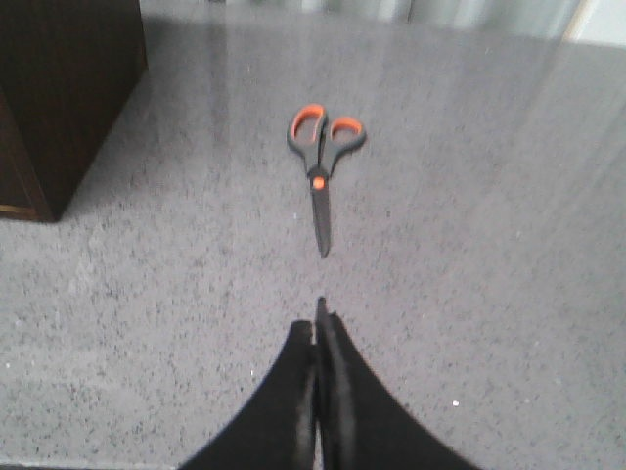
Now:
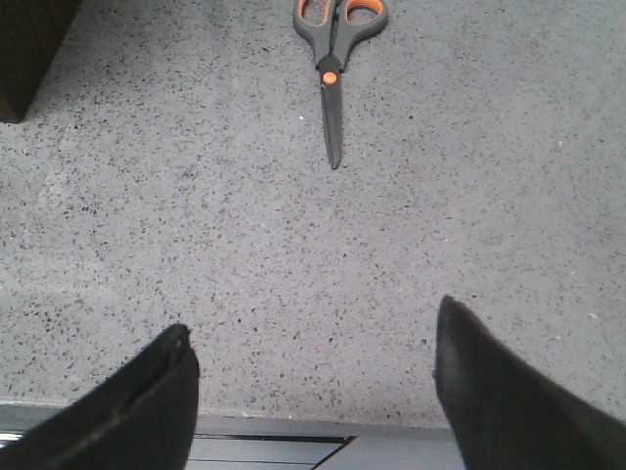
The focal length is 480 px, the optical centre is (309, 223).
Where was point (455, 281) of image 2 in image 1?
[433, 351]
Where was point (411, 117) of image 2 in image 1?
[388, 214]
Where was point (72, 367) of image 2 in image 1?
[93, 432]
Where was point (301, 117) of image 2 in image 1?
[295, 215]
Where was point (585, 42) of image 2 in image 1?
[533, 152]
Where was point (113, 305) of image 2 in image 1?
[131, 376]
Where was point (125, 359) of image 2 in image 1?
[140, 423]
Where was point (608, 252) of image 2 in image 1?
[567, 325]
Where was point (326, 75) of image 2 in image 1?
[315, 181]
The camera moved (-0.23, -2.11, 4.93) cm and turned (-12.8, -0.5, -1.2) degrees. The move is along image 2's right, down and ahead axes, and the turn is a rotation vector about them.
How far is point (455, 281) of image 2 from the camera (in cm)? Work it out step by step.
Same point in image 1: (433, 351)
Lens distortion: small
Without the rotation = (433, 351) rotated by (12.8, 0.5, 1.2) degrees = (432, 244)
Shift in y = 244 - 281 = -37 px
Pixels from centre = 244 - 223 = 21 px
Depth = (focal length * move down - pixels from centre * move ahead) / shift = (480 * (-2.11) - 21 * 4.93) / (-37) = (-1012.8 - 103.53) / (-37) = -1116.33 / (-37) = 30.2 cm
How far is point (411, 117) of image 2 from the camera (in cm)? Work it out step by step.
Same point in image 1: (388, 214)
Lens distortion: small
Without the rotation = (388, 214) rotated by (12.8, 0.5, 1.2) degrees = (396, 106)
Shift in x = 396 - 411 = -15 px
Pixels from centre = 396 - 309 = 87 px
Depth = (focal length * move right - pixels from centre * move ahead) / shift = (480 * (-0.23) - 87 * 4.93) / (-15) = (-110.4 - 428.91) / (-15) = -539.31 / (-15) = 36.0 cm
